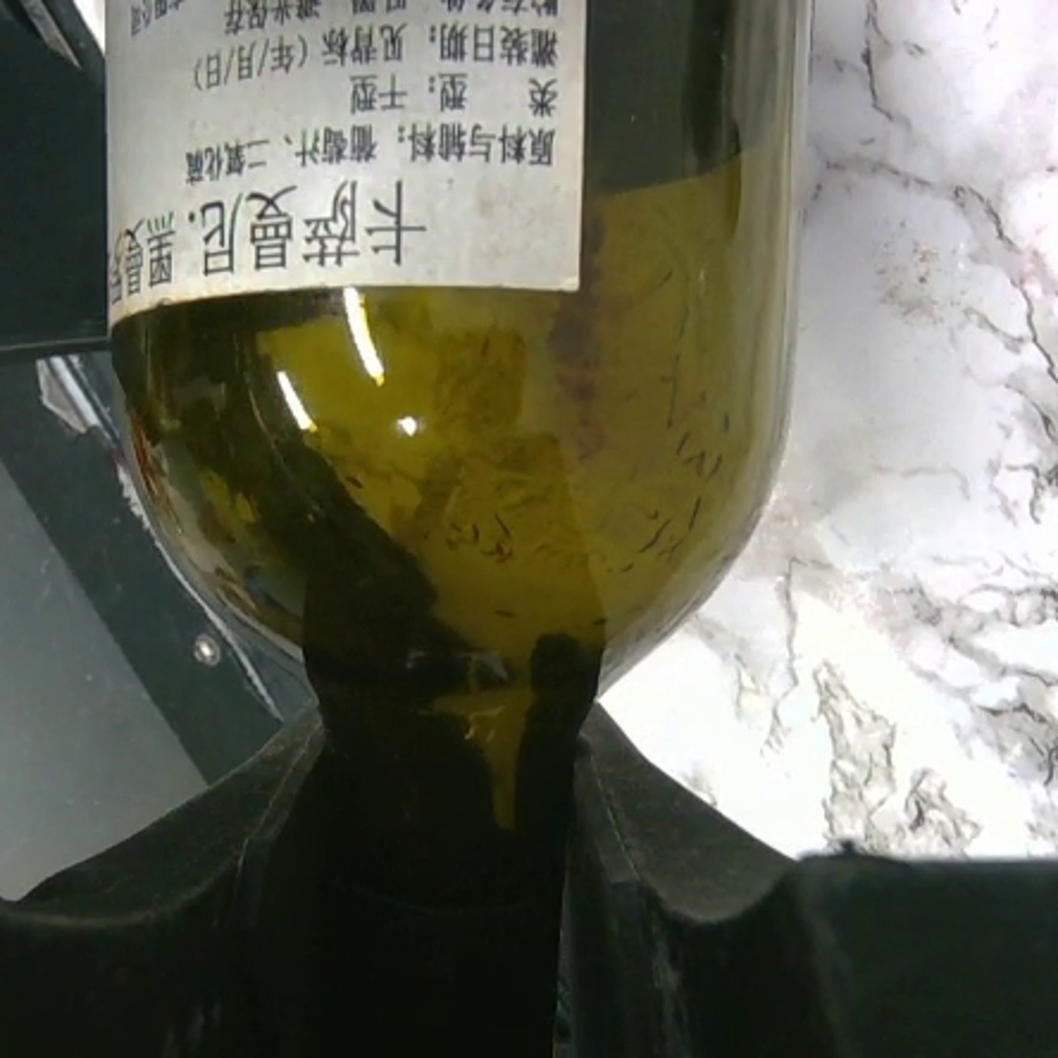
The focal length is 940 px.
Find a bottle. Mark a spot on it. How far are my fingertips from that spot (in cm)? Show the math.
Where the fingertips would meet: pixel (463, 701), depth: about 14.9 cm
Bottle: pixel (453, 256), depth: about 7.3 cm
Forward = object depth - fingertip depth = 7.3 - 14.9 = -7.6 cm
Right of the fingertips: about 0.2 cm
Down from the fingertips: about -4.5 cm
Straight-line distance = sqrt(forward^2 + right^2 + down^2) = sqrt((-7.6)^2 + 0.2^2 + (-4.5)^2) = 8.8 cm
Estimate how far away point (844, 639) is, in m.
0.261
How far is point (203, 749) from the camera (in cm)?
38.8
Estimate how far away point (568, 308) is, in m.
0.076
